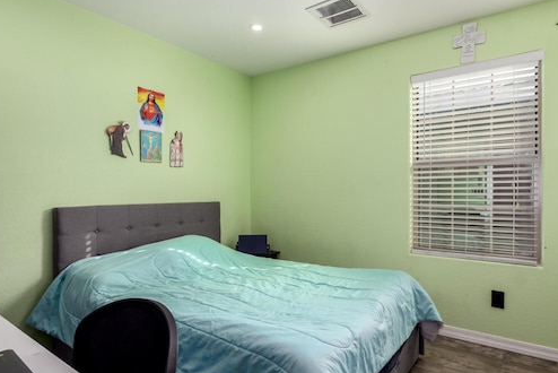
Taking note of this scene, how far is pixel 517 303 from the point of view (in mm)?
2527

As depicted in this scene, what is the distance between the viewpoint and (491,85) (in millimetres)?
2669

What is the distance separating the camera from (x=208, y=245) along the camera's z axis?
2952mm

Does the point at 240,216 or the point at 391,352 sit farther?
the point at 240,216

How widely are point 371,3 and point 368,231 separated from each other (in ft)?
6.32

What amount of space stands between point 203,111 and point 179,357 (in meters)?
2.49

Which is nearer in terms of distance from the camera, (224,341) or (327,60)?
(224,341)

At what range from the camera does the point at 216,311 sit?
1.78 m

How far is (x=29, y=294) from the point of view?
2.35 m

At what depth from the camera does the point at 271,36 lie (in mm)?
3018

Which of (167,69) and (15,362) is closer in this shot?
(15,362)

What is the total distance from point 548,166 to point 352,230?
1.65 meters

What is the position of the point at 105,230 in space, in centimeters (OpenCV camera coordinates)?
(-132, 34, 265)

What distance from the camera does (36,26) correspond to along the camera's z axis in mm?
2390

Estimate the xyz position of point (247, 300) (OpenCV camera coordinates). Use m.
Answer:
(-0.18, 0.67, 1.99)

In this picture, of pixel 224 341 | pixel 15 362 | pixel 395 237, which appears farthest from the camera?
pixel 395 237

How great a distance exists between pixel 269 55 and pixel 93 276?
8.25 ft

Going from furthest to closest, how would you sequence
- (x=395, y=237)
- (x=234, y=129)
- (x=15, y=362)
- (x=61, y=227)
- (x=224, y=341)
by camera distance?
(x=234, y=129) → (x=395, y=237) → (x=61, y=227) → (x=224, y=341) → (x=15, y=362)

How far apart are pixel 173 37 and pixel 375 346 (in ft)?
9.54

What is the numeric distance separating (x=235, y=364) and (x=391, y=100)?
260cm

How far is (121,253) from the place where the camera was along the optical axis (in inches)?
100

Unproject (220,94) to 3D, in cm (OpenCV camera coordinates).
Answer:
(-62, -99, 370)

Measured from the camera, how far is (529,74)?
8.29ft
